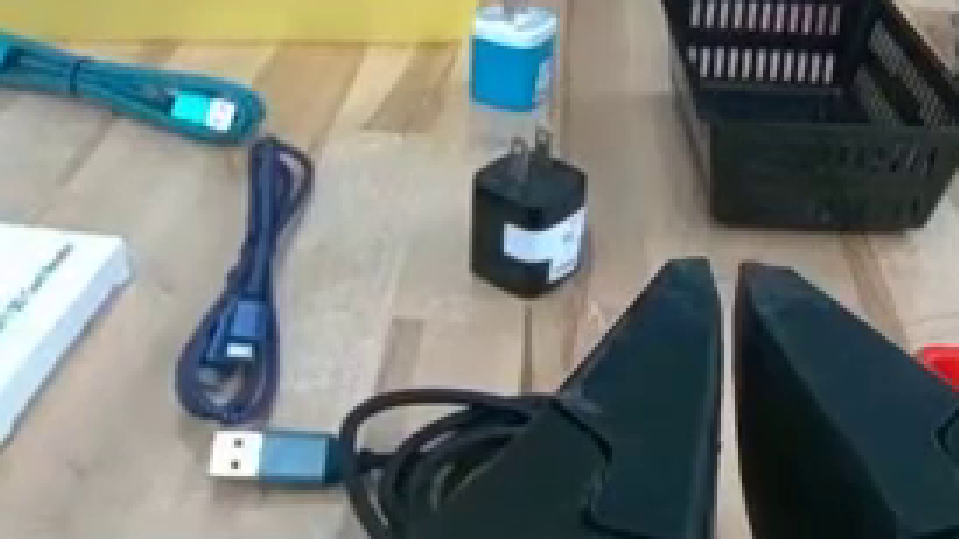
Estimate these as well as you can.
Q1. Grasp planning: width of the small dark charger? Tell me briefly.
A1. 3.7 centimeters, roughly.

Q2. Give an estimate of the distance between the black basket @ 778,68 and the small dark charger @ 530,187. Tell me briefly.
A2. 21.0 centimeters

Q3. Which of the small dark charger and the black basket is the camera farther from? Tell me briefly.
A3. It would be the black basket.

